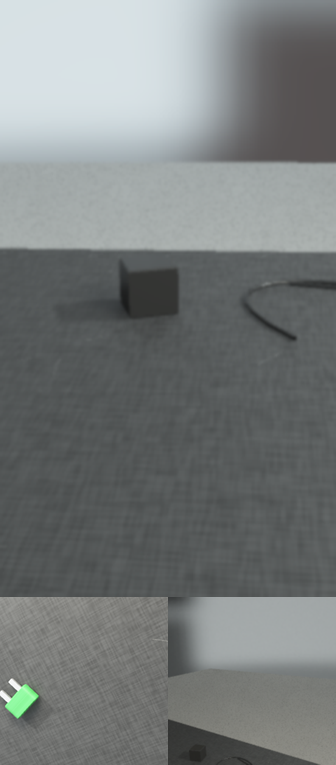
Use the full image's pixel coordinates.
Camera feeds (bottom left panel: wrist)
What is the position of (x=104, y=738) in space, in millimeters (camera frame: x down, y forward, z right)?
(75, 293, 27)

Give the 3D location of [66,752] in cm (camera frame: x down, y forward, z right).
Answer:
(9.9, 30.3, -2.5)

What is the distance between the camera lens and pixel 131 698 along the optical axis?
0.921ft

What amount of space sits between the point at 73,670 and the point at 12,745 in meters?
0.140

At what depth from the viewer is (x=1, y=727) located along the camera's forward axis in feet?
1.009

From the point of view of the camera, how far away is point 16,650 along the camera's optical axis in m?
0.287

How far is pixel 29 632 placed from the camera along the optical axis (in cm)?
28.1

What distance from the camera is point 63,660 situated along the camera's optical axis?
28.2cm

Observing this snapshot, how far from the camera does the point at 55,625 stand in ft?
0.906

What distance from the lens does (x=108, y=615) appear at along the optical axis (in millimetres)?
267

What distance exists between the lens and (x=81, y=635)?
27.5cm

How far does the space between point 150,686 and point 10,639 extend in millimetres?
189

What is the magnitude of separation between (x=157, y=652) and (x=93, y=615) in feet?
0.290
